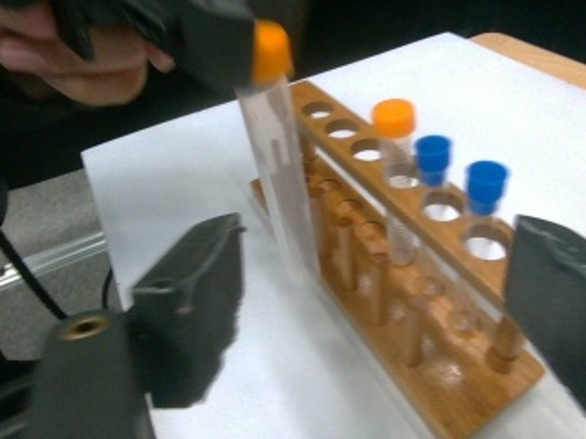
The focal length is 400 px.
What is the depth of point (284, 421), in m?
0.212
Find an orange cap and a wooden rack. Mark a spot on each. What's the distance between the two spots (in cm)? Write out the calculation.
Orange cap: at (392, 114), depth ≈ 19.0 cm
Wooden rack: at (462, 370), depth ≈ 21.1 cm
Gap in the image plane ≈ 13.7 cm
Depth gap = 21.1 - 19.0 = 2.1 cm
Distance = √(gap in the image plane² + depth gap²) = √(13.7² + 2.1²) = 13.9 cm
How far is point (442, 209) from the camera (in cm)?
19.6
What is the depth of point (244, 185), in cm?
35.7
